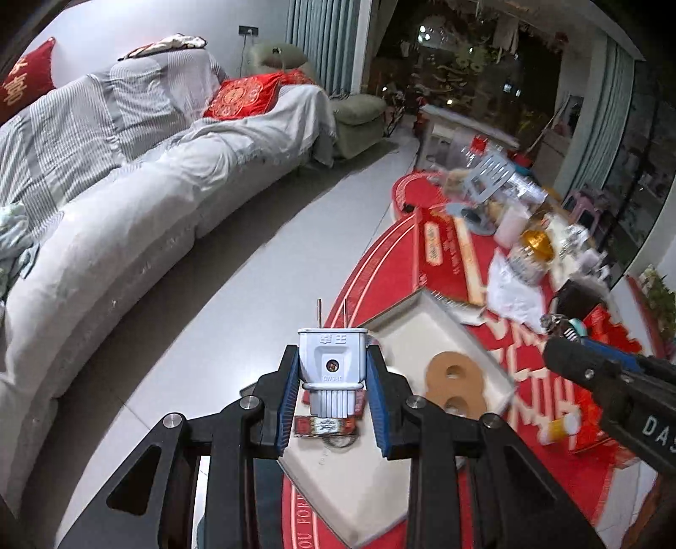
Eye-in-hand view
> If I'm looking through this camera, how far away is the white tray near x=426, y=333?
35.1 cm
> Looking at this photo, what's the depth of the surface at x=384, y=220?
134.3 cm
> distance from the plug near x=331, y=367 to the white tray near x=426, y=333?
27.8 cm
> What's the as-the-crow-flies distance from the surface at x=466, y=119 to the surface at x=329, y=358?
221.2 cm
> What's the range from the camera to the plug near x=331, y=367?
11.1 cm
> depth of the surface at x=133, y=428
52.7 cm
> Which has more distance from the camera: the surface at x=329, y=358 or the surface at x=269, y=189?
the surface at x=269, y=189
